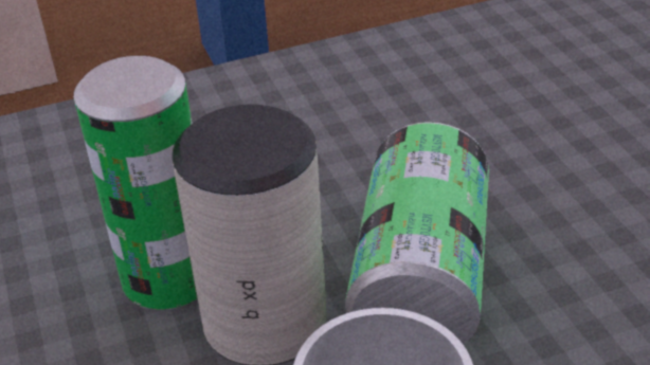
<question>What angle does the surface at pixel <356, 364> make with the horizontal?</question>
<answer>84 degrees</answer>
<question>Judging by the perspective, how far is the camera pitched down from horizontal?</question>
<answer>39 degrees</answer>
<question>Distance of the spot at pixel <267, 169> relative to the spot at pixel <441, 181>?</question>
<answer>117 mm</answer>
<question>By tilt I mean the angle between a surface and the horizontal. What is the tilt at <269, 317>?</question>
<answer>90 degrees</answer>
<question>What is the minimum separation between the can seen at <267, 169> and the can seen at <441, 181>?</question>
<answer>13 mm</answer>
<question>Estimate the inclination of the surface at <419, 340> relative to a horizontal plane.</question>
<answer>87 degrees</answer>
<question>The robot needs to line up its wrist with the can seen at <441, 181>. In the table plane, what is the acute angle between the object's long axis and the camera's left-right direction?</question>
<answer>81 degrees</answer>
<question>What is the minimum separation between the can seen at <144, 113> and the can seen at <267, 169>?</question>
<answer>6 mm</answer>
